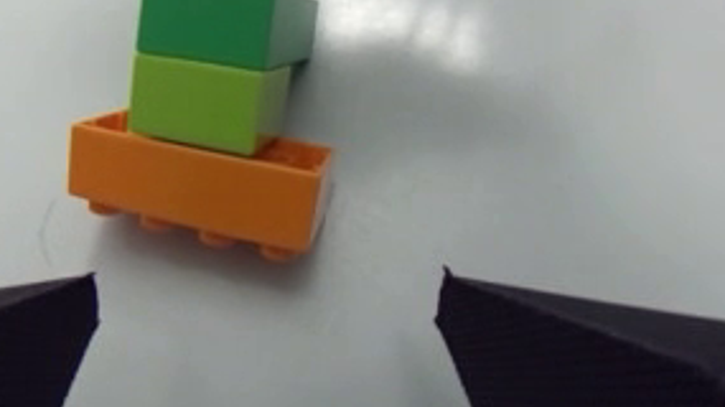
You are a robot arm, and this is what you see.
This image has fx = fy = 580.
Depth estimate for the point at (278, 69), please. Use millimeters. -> From the viewpoint of this photo, the point at (278, 69) is 138mm away.
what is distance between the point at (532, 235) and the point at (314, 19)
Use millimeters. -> As the crow flies, the point at (532, 235) to the point at (314, 19) is 96mm.
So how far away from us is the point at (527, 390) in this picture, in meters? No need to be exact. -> The point at (527, 390) has a depth from the camera of 0.08m.
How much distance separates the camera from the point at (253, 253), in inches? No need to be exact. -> From the lens, the point at (253, 253) is about 6in away.
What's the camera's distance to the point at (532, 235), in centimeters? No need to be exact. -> In camera coordinates, the point at (532, 235) has a depth of 16cm.
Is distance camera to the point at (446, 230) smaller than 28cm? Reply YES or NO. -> YES
